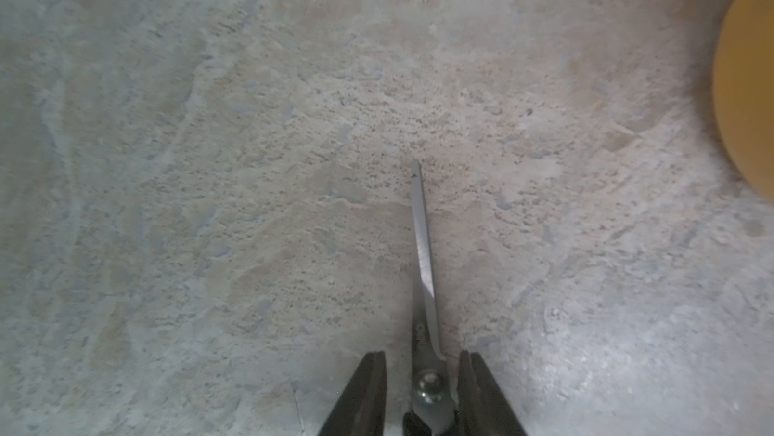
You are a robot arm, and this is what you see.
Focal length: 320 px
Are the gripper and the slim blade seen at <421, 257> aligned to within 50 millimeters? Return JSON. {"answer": true}
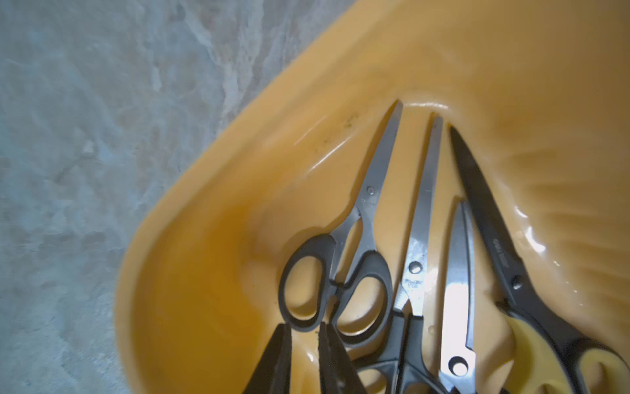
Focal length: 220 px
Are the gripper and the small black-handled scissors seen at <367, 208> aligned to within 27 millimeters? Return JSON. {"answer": false}
